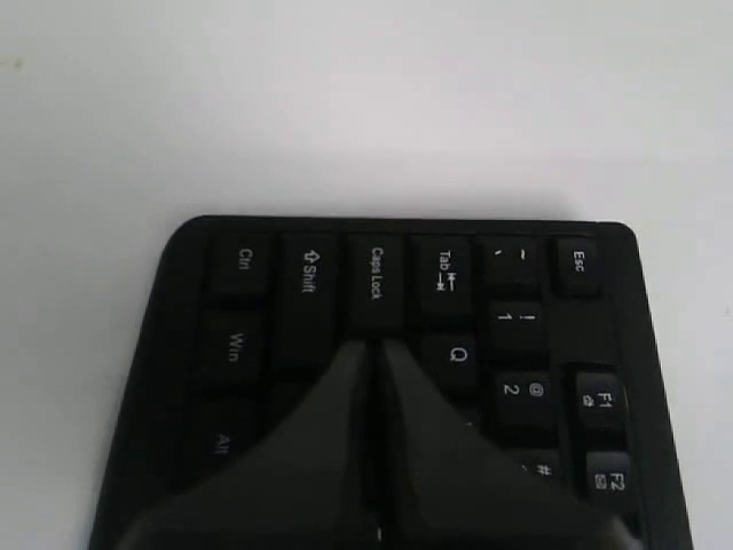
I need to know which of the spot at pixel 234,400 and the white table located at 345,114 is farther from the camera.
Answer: white table located at 345,114
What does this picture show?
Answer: It shows one end of a black keyboard with white lettering on a white surface, partly hidden by a dark gripper.
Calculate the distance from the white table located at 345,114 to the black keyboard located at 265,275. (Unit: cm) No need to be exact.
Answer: 7
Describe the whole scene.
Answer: A black keyboard lies on a plain white surface, turned so that its Esc key is towards the right and its Ctrl key towards the left. Dark, blurry gripper fingers reach in from the bottom edge and cover some of the keys. Nothing else stands on the surface in view.
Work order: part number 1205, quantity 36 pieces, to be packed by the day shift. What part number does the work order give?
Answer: Part number 1205
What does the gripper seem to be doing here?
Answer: Reaching over a keyboard, perhaps to press a key
